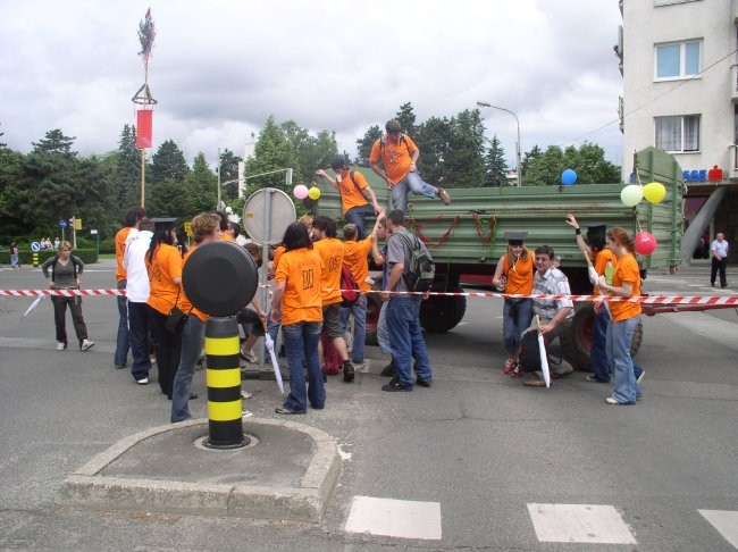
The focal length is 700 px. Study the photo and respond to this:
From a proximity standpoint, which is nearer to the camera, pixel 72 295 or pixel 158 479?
pixel 158 479

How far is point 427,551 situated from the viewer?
3566 mm

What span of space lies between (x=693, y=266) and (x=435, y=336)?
23.9 meters

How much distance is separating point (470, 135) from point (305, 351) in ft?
246

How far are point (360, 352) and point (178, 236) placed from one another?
8.96 ft

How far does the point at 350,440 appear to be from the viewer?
18.0ft

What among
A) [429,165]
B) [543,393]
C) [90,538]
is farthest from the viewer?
[429,165]

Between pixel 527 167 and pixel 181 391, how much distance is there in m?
72.0

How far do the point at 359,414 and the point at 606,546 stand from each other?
2966 millimetres

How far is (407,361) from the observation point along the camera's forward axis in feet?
23.7

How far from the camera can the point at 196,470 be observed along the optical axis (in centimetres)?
431

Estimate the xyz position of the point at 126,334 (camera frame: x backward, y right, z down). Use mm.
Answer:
(-8531, -2970, 716)

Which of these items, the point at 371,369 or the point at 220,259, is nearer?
the point at 220,259

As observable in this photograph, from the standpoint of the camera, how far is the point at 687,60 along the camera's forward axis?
97.0ft

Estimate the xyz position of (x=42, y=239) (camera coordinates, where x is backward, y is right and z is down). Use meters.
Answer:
(-54.34, -25.47, -2.88)

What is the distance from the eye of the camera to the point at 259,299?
8.27 metres

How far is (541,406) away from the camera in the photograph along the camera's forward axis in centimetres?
673

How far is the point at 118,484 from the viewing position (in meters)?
4.05

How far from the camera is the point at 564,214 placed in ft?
27.6

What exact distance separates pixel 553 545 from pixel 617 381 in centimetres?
353

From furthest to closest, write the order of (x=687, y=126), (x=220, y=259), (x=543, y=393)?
1. (x=687, y=126)
2. (x=543, y=393)
3. (x=220, y=259)

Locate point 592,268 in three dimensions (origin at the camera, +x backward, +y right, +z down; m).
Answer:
(-7.38, 2.36, -0.08)

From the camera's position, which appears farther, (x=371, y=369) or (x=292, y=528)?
(x=371, y=369)
